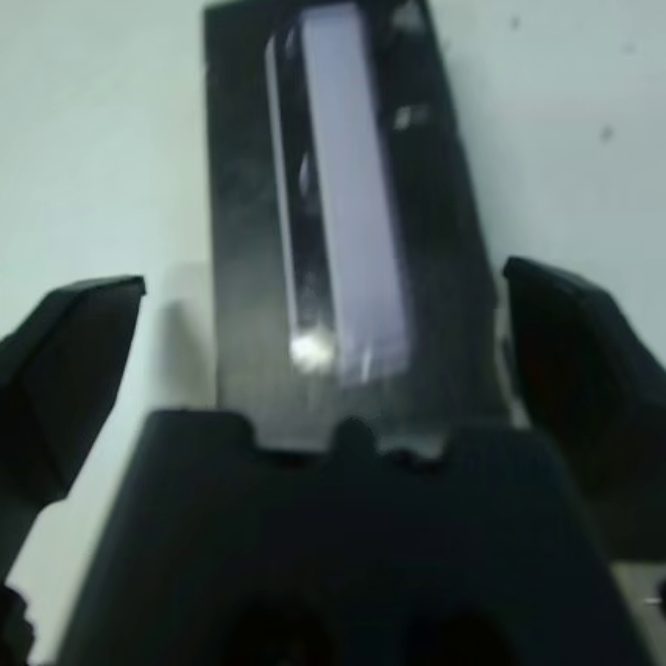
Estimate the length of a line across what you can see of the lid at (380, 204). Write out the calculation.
Physical span ≈ 6.0 cm
Edge pixels: (212, 218), (473, 197)
Span in pixels = √((473 - 212)² + (218 - 197)²) = 262 px
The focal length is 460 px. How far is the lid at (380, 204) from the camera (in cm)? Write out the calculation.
Depth = focal length × physical span / span in pixels = 460 × 6.0 / 262 = 10.5 cm
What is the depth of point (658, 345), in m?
0.113
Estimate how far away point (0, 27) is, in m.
0.172
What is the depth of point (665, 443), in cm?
6.8
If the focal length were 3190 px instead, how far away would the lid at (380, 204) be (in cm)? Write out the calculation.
Depth = focal length × physical span / span in pixels = 3190 × 6.0 / 262 = 73.1 cm
